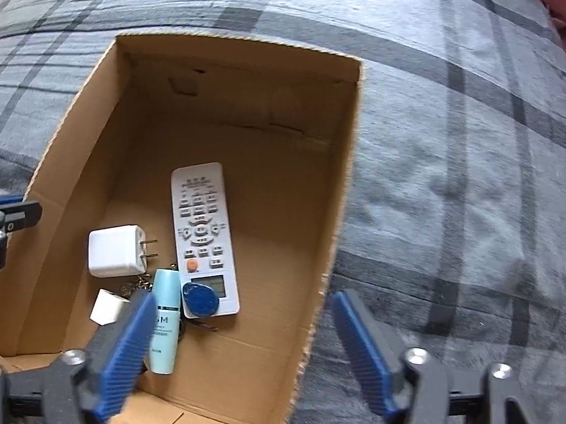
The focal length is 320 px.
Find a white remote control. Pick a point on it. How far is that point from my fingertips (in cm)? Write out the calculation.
Where the fingertips would meet: pixel (249, 298), depth ~ 12.9 cm
White remote control: pixel (203, 235), depth ~ 25.9 cm
Forward = object depth - fingertip depth = 25.9 - 12.9 = 13.0 cm
Right of the fingertips ~ -3.7 cm
Down from the fingertips ~ -1.6 cm
Distance = sqrt(forward**2 + right**2 + down**2) = sqrt(13.0**2 + (-3.7)**2 + (-1.6)**2) = 13.6 cm
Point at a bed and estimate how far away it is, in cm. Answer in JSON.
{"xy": [457, 144], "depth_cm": 29.3}
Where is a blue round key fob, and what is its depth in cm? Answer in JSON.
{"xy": [200, 299], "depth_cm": 24.2}
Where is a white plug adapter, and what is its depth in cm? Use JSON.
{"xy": [115, 252], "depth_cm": 25.2}
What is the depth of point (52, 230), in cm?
21.5
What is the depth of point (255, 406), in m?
0.228
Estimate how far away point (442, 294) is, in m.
0.244
